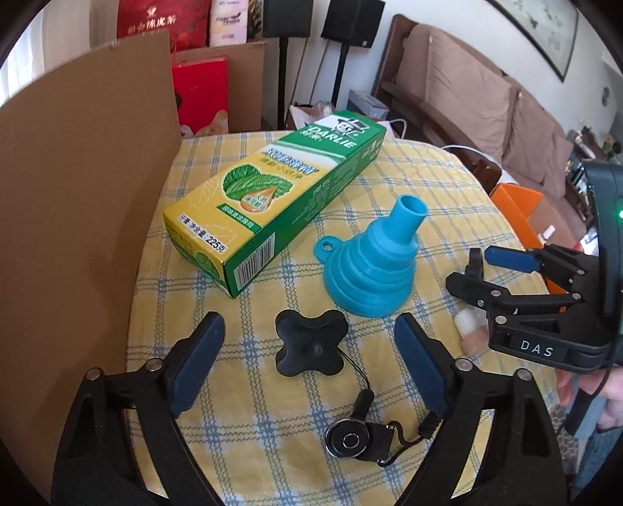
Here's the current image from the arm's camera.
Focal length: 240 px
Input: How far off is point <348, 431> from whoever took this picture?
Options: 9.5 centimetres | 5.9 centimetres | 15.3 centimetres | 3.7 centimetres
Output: 9.5 centimetres
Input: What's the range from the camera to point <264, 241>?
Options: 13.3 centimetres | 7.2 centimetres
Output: 13.3 centimetres
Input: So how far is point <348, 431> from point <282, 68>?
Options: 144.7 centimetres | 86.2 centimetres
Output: 86.2 centimetres
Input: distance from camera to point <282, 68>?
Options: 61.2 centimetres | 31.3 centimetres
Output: 61.2 centimetres
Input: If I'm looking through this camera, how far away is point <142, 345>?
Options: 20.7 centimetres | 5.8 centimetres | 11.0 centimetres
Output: 11.0 centimetres
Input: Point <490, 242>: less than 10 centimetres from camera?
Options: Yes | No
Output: No
